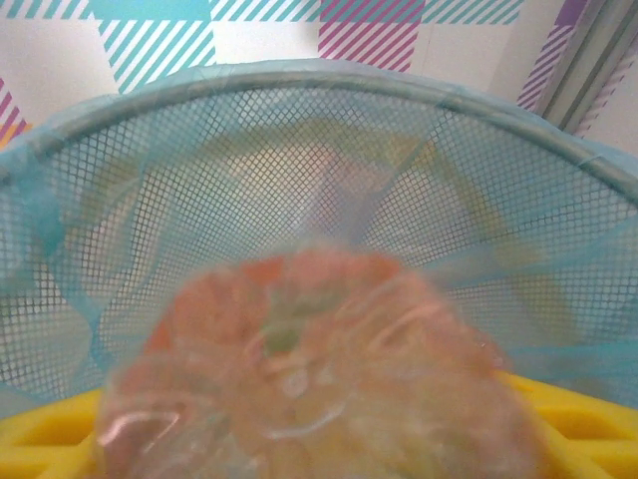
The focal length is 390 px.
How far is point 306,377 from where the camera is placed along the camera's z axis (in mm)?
77

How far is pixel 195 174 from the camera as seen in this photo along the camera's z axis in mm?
202

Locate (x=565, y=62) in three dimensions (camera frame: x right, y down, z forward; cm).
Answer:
(24.0, -17.1, 37.1)

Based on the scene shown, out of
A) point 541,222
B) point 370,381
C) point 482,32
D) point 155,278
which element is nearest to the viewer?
point 370,381

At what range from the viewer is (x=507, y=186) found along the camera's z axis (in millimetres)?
196

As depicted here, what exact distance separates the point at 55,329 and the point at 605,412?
7.06 inches

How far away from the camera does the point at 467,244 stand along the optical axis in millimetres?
225

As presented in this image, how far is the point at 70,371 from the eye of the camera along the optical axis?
0.539 ft

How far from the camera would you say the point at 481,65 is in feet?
1.220

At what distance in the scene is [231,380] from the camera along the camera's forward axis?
0.251 ft

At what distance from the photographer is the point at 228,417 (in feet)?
0.230

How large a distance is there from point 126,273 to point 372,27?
280 mm

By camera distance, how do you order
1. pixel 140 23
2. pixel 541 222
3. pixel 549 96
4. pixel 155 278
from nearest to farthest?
pixel 541 222 < pixel 155 278 < pixel 140 23 < pixel 549 96

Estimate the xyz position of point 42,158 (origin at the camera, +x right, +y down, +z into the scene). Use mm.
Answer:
(-100, -30, 142)

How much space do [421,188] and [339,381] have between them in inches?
6.70

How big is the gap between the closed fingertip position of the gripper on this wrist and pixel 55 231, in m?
0.121

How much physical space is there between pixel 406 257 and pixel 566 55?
0.930 ft

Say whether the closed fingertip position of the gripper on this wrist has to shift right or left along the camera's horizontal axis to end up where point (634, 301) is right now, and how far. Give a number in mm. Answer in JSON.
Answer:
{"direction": "right", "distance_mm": 125}

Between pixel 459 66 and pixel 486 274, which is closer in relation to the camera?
pixel 486 274

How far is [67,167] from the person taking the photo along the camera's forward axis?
150 mm

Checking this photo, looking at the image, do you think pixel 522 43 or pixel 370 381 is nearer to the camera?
pixel 370 381

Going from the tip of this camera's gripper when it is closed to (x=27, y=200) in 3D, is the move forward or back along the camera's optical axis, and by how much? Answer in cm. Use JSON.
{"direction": "forward", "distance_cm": 4.5}

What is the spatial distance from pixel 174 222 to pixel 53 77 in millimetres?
224

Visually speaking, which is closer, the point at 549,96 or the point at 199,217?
the point at 199,217

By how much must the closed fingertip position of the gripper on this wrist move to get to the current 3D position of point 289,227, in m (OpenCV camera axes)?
(-0.017, -0.044, 0.161)

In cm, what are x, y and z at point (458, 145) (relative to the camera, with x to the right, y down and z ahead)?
(7.4, -5.0, 20.2)

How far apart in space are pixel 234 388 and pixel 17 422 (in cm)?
3.7
